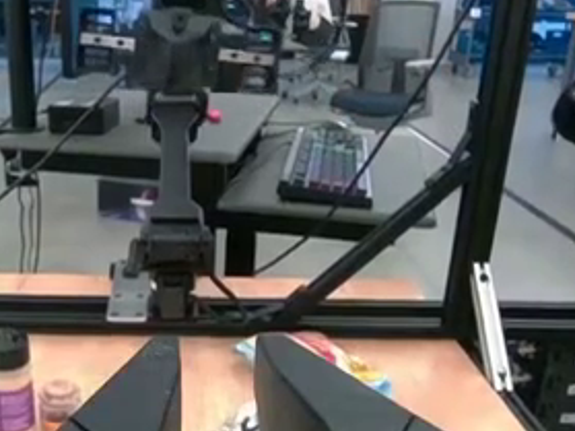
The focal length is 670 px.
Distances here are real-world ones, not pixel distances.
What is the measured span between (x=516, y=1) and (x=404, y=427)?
755 mm

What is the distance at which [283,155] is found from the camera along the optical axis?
137.5 centimetres

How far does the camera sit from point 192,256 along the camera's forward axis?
79.3cm

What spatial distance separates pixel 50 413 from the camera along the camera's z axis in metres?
0.598

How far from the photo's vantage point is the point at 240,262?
3.933 feet

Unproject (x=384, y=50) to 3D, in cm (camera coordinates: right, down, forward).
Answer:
(55.9, -100.2, 431.1)

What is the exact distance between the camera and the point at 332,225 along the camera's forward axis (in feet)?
3.620

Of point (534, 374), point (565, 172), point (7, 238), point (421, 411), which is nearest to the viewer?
point (421, 411)

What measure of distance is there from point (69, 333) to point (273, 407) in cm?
76.7

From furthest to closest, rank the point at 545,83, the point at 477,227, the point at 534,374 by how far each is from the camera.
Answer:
1. the point at 545,83
2. the point at 534,374
3. the point at 477,227

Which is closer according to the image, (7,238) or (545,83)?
(7,238)

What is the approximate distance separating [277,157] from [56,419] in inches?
33.13

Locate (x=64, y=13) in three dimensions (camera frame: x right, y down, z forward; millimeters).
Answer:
(-373, -341, 1083)

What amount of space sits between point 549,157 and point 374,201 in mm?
4114

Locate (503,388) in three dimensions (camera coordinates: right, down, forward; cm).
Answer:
(23.2, 19.2, 78.9)

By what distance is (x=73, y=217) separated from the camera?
3.427 m

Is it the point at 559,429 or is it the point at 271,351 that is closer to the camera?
the point at 271,351

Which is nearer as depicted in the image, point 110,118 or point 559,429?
point 559,429

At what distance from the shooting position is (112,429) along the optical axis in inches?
2.70

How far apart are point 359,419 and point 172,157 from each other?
2.295 feet

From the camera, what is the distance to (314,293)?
0.840 meters

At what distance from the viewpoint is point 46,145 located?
1.152m
